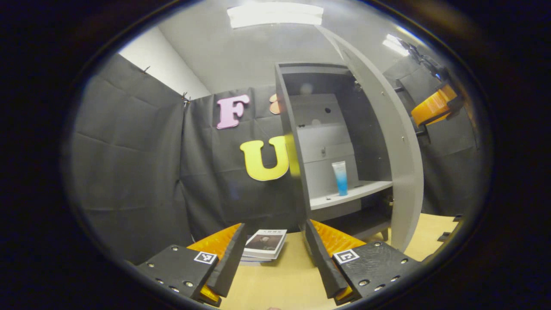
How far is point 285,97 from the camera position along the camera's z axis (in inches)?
18.67

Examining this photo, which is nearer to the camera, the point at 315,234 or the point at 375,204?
the point at 315,234

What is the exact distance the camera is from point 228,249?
85 mm

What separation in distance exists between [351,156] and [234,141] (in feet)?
2.79

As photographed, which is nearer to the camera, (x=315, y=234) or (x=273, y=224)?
(x=315, y=234)

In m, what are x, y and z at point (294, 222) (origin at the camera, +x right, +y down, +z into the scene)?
(0.151, 0.550, 0.891)

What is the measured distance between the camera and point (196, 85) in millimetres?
1935

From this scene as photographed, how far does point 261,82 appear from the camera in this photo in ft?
8.34

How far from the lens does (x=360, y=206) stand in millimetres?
656

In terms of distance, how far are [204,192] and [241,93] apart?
1076mm

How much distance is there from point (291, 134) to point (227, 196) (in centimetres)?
73.4

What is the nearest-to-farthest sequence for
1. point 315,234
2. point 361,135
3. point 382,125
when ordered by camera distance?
point 315,234 → point 382,125 → point 361,135

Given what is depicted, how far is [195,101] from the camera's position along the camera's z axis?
1.14 m

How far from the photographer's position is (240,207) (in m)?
0.92

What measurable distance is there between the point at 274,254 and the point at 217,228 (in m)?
0.65

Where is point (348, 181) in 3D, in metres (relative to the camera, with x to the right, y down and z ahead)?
(0.434, 0.169, 0.700)

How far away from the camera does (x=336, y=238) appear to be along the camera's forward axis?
9.2 centimetres
